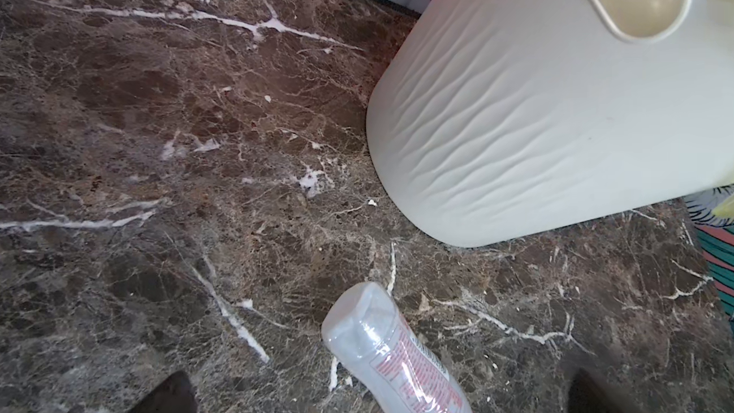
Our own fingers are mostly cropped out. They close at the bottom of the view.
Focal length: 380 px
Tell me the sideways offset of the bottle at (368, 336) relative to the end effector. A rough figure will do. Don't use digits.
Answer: left: eight millimetres
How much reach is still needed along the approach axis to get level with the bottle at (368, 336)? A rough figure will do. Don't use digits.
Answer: one hundred twenty-one millimetres
